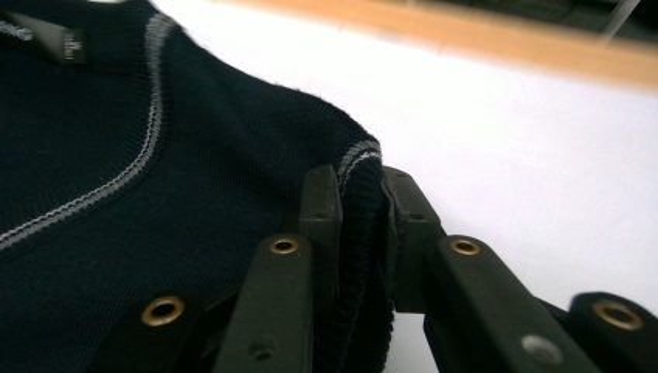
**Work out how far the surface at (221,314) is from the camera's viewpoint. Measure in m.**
0.066 m from the camera.

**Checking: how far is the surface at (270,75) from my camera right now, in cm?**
23.8 cm or so.

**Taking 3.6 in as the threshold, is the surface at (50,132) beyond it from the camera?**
yep

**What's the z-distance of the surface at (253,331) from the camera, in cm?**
I'd say 5.0 cm.

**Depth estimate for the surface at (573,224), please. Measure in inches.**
6.8 in from the camera.

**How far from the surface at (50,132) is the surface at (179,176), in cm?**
They're about 8.6 cm apart.

